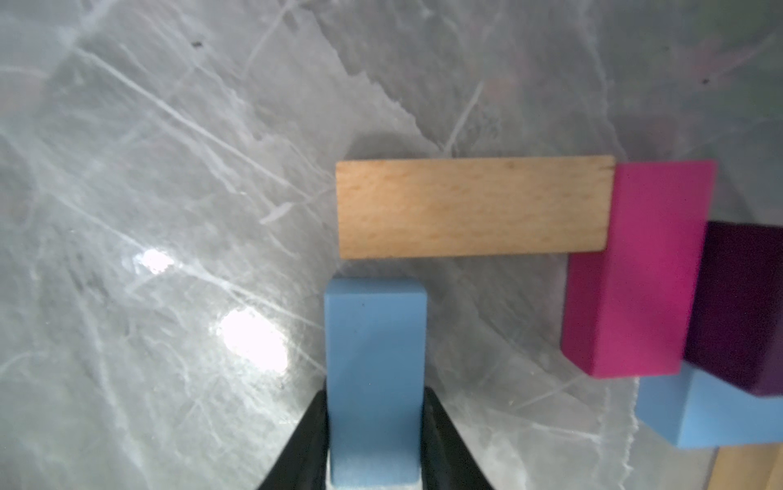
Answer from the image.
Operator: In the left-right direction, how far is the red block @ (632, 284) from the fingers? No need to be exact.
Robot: Relative to the jaws, the side-to-side position of the red block @ (632, 284) is 7cm right.
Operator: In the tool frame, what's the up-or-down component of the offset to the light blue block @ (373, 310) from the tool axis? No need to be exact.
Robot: Looking through the wrist camera, the vertical separation between the gripper's forward line and the light blue block @ (373, 310) is 4cm up.
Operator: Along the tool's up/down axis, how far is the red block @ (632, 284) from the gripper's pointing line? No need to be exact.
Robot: According to the wrist camera, the red block @ (632, 284) sits relative to the claw's center line at 4cm up.
